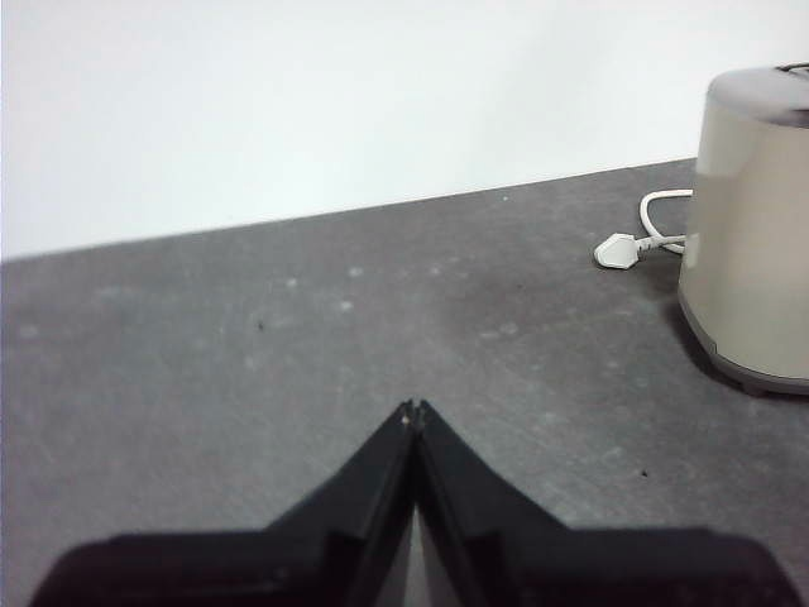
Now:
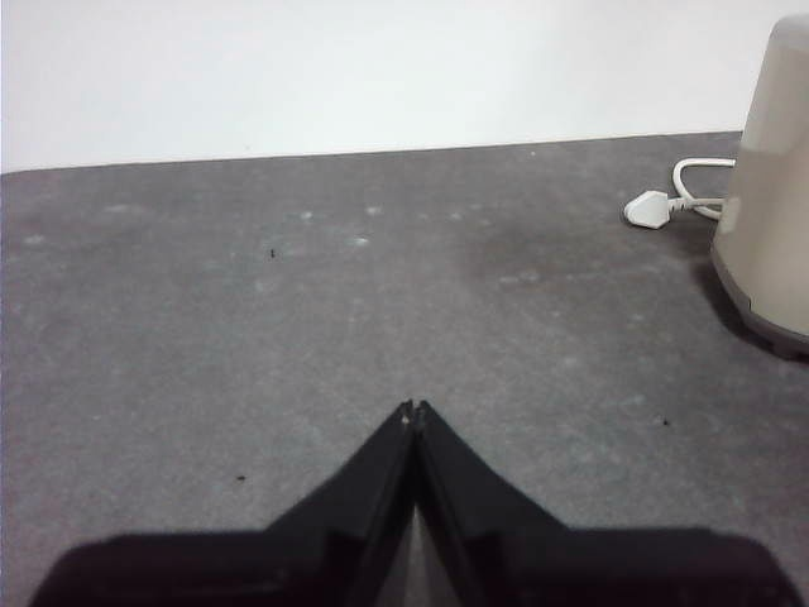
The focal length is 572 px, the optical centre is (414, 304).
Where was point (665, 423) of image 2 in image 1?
[644, 473]
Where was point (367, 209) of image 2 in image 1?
[349, 271]
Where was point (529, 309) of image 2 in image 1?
[509, 364]
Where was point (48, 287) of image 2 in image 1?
[45, 381]
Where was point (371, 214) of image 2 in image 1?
[353, 276]
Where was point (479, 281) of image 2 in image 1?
[460, 338]
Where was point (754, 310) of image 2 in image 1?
[719, 352]
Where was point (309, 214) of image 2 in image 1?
[293, 281]
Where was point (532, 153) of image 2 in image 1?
[505, 199]
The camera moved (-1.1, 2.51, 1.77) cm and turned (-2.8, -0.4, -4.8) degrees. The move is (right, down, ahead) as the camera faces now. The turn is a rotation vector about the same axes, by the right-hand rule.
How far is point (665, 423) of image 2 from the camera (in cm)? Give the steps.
Same point in image 1: (644, 473)
Lens distortion: small
Corrected for the turn = (644, 473) rotated by (2.8, 0.4, 4.8) degrees = (632, 462)
Shift in y = 462 - 423 = 39 px
Pixels from centre = 462 - 304 = 158 px
Depth = (focal length × move down - pixels from centre × move ahead) / shift = (572 × 2.51 - 158 × 1.77) / 39 = (1435.72 - 279.66) / 39 = 1156.06 / 39 = 29.6 cm
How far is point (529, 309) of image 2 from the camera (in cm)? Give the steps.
Same point in image 1: (509, 364)
Lens distortion: small
Corrected for the turn = (509, 364) rotated by (2.8, 0.4, 4.8) degrees = (509, 344)
Shift in y = 344 - 309 = 35 px
Pixels from centre = 344 - 304 = 40 px
Depth = (focal length × move down - pixels from centre × move ahead) / shift = (572 × 2.51 - 40 × 1.77) / 35 = (1435.72 - 70.8) / 35 = 1364.92 / 35 = 39.0 cm
